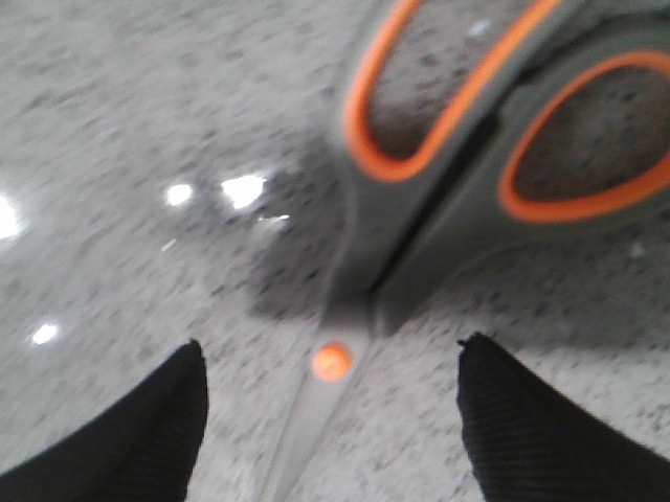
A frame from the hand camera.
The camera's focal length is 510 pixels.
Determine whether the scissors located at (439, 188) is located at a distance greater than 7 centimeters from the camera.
yes
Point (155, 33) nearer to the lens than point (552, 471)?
no
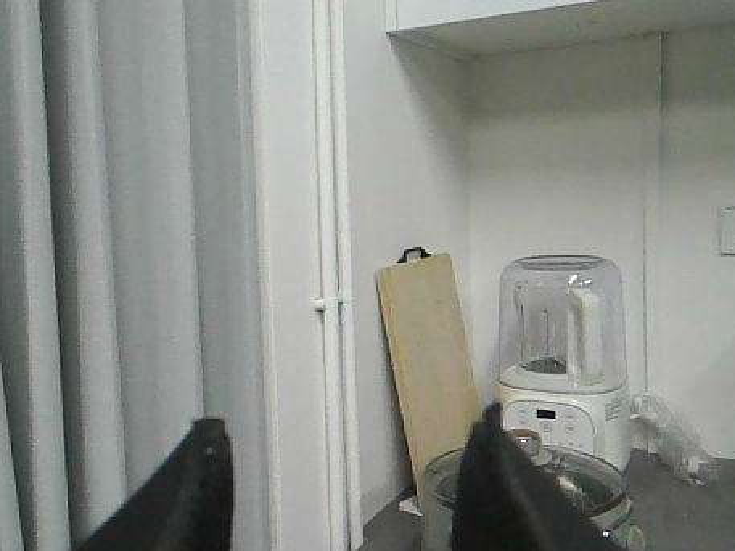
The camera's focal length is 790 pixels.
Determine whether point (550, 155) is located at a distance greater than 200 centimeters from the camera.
no
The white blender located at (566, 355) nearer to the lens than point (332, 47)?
no
